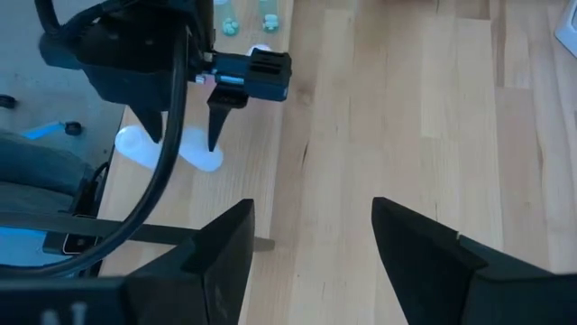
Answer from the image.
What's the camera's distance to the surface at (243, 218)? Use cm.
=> 8.4 cm
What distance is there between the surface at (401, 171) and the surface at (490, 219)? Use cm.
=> 11.5 cm
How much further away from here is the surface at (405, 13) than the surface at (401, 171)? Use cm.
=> 6.3 cm
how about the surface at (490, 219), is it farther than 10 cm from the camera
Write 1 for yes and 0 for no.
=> 1
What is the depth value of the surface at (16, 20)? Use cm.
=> 158.8 cm
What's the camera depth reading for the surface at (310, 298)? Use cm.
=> 33.1 cm
